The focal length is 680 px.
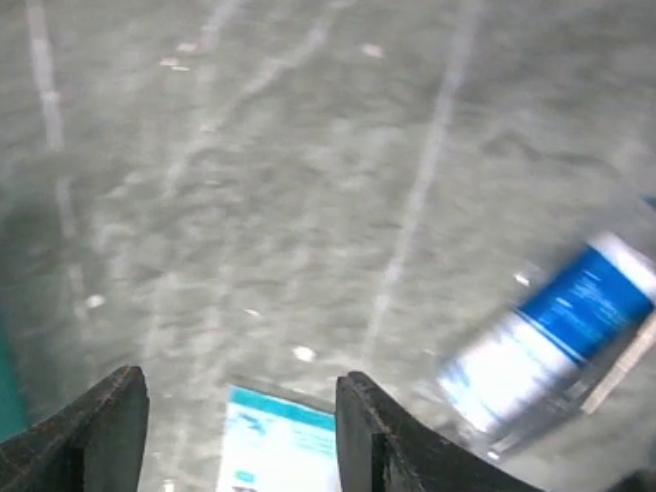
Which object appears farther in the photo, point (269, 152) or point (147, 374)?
point (147, 374)

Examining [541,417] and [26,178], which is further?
[26,178]

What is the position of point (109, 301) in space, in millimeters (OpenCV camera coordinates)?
(-109, 28, 329)

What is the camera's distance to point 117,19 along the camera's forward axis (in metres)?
0.315

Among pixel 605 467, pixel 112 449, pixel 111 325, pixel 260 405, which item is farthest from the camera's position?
pixel 111 325

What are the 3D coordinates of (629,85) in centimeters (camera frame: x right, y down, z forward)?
(10.8, -5.7, 25.9)

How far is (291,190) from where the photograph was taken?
0.298 meters

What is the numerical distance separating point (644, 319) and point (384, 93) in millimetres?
132

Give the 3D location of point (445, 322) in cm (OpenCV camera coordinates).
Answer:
(4.8, 3.2, 28.4)

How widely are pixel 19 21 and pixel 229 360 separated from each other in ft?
0.645

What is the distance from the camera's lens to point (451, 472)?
87 millimetres

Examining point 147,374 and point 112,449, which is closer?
point 112,449

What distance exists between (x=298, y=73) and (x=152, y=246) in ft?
0.346

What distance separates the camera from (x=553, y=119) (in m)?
0.266

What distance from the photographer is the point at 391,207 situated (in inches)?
11.26

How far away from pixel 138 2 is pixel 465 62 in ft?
0.491

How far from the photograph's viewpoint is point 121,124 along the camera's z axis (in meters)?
0.319

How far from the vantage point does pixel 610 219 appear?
26.3 centimetres

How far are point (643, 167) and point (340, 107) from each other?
11.7 cm

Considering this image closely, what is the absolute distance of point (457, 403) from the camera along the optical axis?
0.850 ft

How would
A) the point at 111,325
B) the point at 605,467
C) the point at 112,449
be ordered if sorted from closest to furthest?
the point at 112,449 → the point at 605,467 → the point at 111,325

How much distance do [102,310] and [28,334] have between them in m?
0.050

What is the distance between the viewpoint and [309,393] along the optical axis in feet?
0.993
